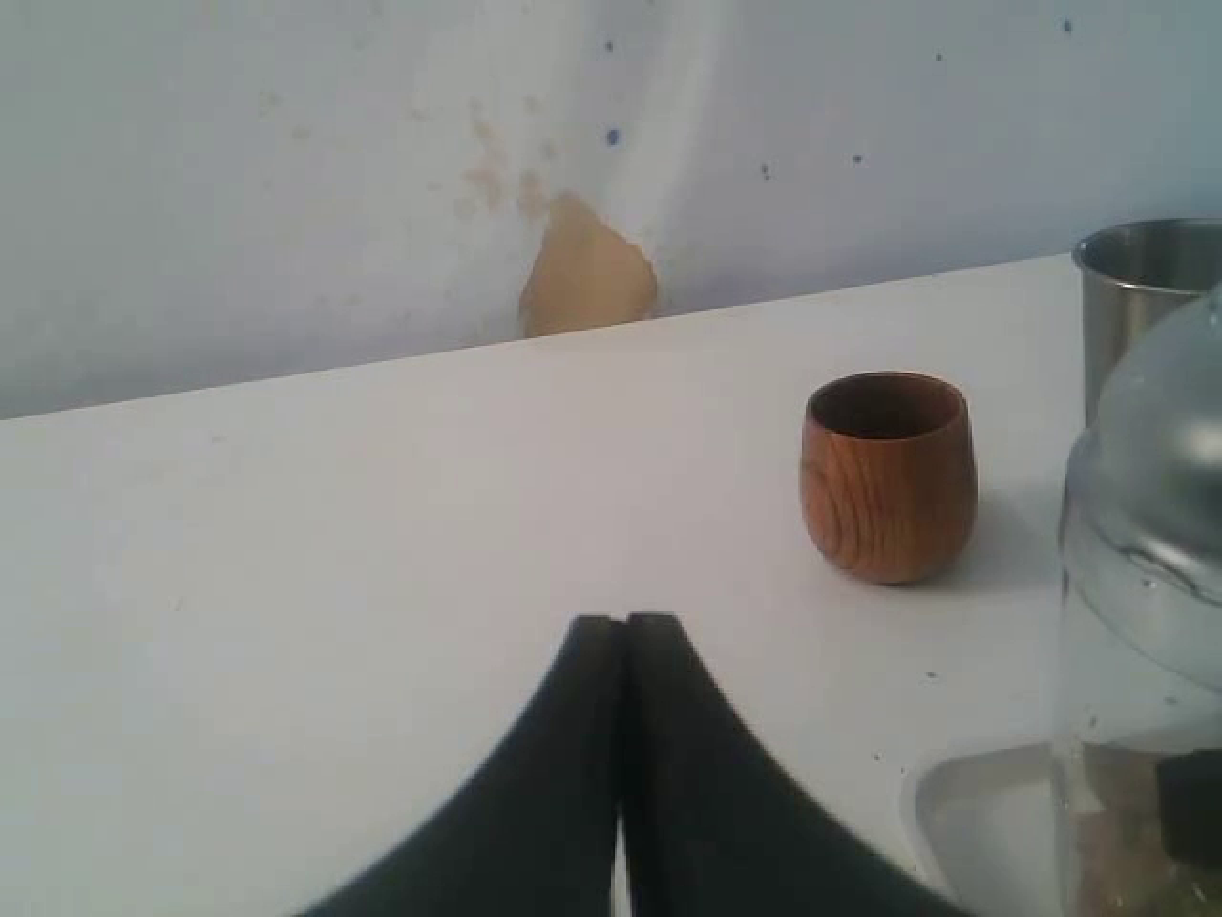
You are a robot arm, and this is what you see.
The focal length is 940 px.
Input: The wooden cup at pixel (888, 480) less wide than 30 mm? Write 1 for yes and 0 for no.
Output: 0
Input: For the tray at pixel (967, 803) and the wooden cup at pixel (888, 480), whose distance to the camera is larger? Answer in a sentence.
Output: The farther one is the wooden cup.
